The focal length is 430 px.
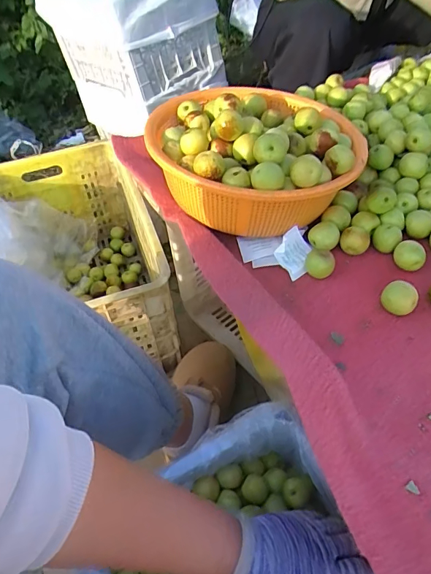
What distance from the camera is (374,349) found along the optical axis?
1.427 ft

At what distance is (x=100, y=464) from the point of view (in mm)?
310

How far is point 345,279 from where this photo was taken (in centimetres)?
49.9

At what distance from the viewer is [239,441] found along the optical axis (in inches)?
20.06

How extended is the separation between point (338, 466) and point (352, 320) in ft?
0.527

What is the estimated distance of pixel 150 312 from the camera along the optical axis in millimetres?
708

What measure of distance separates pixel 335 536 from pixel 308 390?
149 mm

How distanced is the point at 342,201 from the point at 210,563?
42.8cm

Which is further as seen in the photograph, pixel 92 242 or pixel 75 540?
pixel 92 242

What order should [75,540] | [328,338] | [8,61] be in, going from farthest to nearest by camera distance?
[8,61], [328,338], [75,540]

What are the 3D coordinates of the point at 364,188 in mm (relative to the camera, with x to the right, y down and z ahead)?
(203, -135, 589)

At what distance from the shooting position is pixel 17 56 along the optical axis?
1.845 meters

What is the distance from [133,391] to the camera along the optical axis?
0.501 meters

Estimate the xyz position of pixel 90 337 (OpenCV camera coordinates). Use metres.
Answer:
(-0.131, 0.053, 0.454)

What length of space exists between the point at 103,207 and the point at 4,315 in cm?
75.0

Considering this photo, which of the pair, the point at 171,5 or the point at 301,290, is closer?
the point at 301,290

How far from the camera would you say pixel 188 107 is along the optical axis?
588 millimetres

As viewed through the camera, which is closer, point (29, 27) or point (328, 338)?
point (328, 338)

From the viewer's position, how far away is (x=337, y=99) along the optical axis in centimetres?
71.4

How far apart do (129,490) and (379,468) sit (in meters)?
0.200

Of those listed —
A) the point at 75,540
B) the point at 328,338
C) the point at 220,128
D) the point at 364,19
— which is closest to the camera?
the point at 75,540

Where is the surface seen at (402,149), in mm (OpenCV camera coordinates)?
(258, -189, 595)

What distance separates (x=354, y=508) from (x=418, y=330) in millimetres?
197
